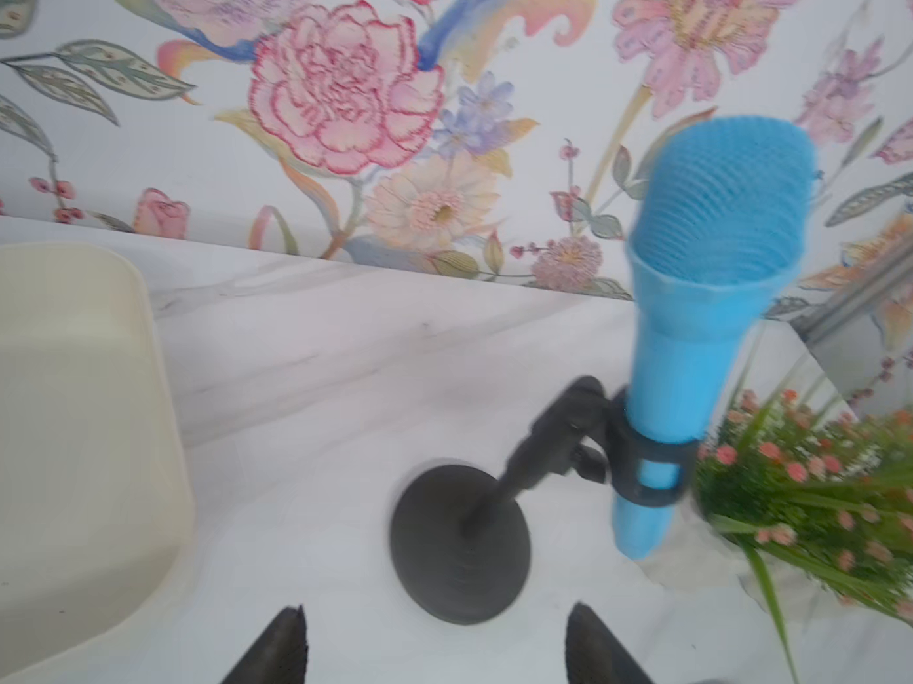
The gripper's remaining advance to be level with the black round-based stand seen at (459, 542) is 18.0 cm.
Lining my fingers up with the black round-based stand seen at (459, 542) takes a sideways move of 1.6 cm right.
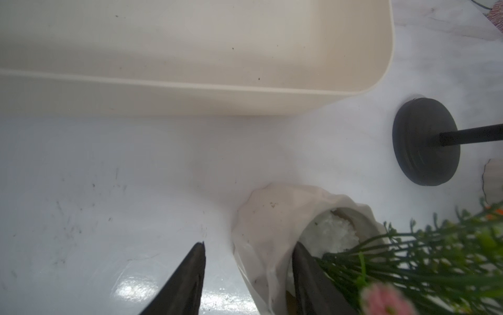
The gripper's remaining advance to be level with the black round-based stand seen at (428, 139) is 14.6 cm.
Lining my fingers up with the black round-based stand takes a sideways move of 23.0 cm right.
